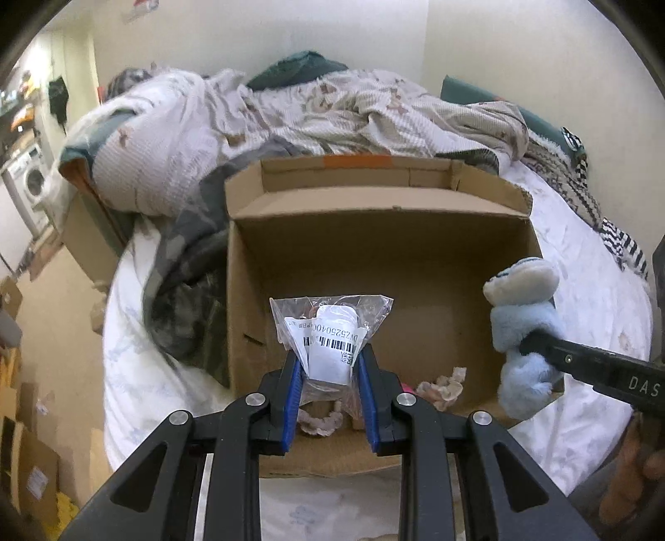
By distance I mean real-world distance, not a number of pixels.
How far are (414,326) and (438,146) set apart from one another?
0.349 meters

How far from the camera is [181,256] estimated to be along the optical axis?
25.4 centimetres

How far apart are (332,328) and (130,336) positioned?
0.304m

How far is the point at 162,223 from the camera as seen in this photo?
15.00 inches

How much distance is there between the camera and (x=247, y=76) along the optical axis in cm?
102.1

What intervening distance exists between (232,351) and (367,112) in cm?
52.6

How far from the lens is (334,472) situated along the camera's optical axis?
5.22 inches

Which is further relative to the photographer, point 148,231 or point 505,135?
point 505,135

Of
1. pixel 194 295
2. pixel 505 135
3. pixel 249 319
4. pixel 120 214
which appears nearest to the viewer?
pixel 249 319

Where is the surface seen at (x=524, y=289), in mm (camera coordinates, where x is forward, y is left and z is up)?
(127, -122, -4)

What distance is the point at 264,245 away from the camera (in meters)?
0.217

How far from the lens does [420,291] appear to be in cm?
27.8

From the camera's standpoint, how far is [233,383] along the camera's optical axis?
0.467ft

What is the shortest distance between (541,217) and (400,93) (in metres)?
0.647

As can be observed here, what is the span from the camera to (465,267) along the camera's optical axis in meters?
0.290

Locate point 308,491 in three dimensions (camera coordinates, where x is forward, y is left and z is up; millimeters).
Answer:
(177, 20, -190)

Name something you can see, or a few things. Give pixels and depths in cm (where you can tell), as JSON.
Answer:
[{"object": "rumpled patterned duvet", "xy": [290, 117], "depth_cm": 65.2}, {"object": "white barcode label", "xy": [332, 328], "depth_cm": 11.4}, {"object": "open cardboard box", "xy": [416, 249], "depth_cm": 26.0}, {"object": "washing machine", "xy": [30, 182]}]

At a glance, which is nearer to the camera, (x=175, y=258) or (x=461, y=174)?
(x=175, y=258)
